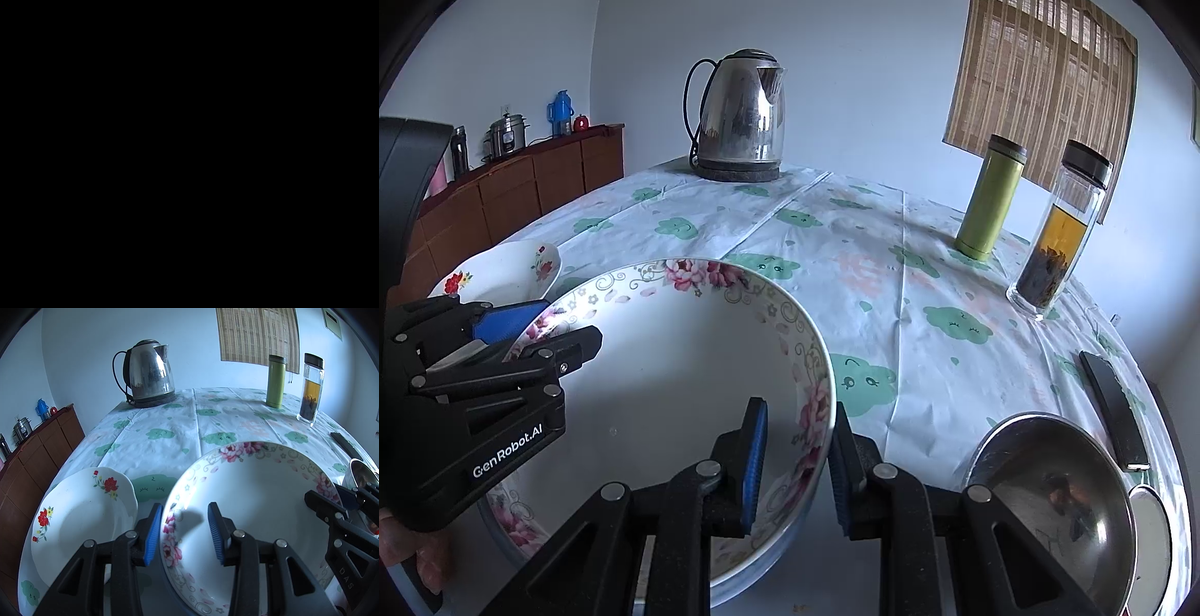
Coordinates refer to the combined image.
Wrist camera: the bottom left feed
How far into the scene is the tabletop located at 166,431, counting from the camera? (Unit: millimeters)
295mm
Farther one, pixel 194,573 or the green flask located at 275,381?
the green flask located at 275,381
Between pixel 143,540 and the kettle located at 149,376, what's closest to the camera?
pixel 143,540
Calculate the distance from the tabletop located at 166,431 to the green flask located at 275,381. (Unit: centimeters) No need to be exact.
39cm
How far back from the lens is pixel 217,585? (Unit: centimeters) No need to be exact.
9cm
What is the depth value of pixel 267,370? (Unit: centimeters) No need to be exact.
127cm
